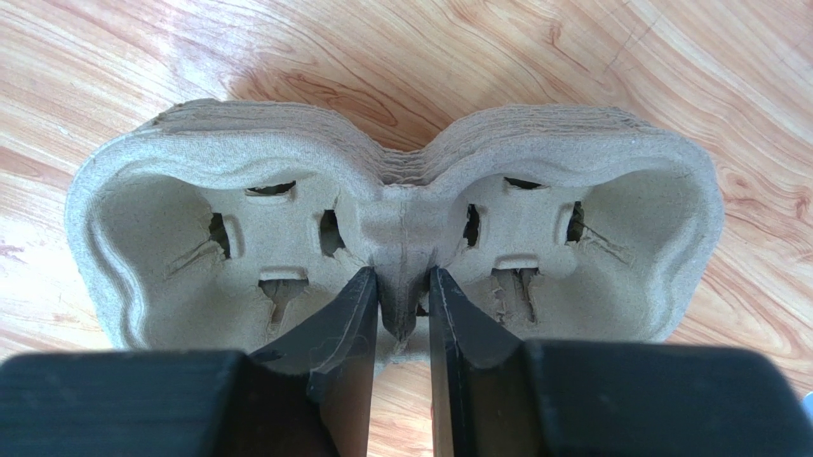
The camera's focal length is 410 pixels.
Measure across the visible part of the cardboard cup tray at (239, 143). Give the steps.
Physical span ≈ 21.0 cm
Opposite edges: (67, 233), (716, 245)
Span in the image = √((716 − 67)² + (245 − 233)²) = 649 px
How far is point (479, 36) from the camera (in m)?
0.17
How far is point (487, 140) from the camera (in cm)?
12.8
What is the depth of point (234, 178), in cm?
12.1
